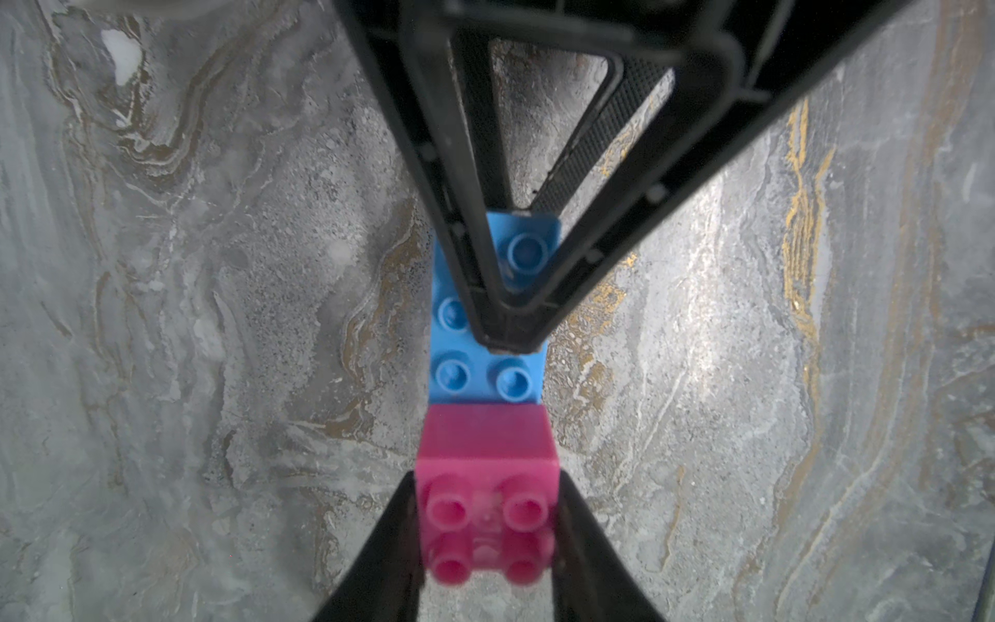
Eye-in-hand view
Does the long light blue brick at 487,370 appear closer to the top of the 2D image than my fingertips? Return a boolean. true
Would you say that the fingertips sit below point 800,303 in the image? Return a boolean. true
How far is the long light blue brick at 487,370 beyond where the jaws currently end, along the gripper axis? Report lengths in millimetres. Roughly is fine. 13 mm
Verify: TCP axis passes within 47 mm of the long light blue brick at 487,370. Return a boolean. true
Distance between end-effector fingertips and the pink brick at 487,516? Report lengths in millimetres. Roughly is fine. 16 mm
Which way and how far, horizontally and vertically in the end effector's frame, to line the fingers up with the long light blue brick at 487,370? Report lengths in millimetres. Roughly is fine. left 1 mm / up 29 mm
